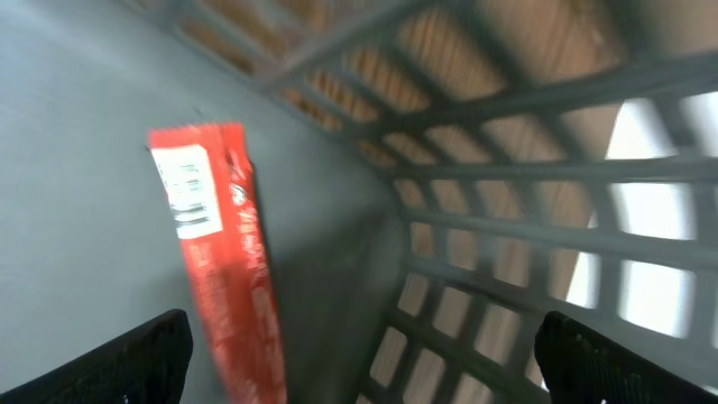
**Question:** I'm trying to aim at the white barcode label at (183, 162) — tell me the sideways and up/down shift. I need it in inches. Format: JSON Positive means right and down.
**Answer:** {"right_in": -2.5, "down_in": -1.1}

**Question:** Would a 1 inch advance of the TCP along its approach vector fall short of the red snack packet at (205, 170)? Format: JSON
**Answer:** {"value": true}

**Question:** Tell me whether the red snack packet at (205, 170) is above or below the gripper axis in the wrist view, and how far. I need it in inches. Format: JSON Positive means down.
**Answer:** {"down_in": -0.9}

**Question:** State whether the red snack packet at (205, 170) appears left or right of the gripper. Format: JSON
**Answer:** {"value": "left"}

